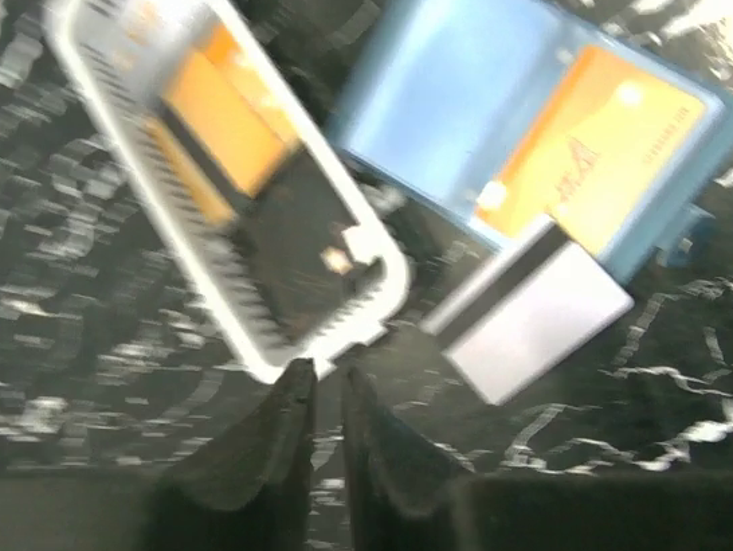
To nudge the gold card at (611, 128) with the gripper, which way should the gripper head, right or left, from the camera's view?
Right
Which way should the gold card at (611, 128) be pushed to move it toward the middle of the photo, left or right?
Left
